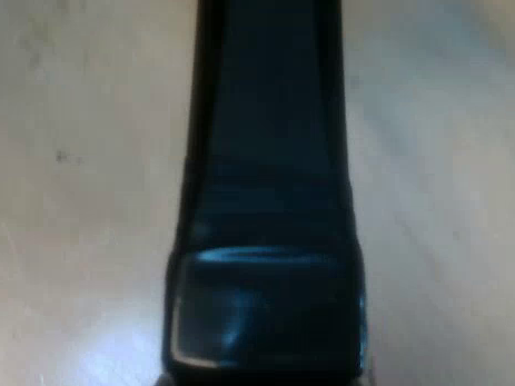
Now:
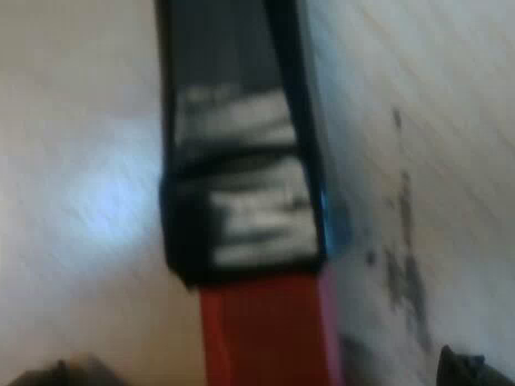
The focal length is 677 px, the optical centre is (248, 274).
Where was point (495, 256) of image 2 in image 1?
out of view
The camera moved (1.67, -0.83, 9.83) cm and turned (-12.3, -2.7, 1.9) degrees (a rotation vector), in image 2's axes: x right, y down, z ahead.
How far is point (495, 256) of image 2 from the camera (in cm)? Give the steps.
In image 1: out of view, so can't triangulate
Depth: about 13.0 cm
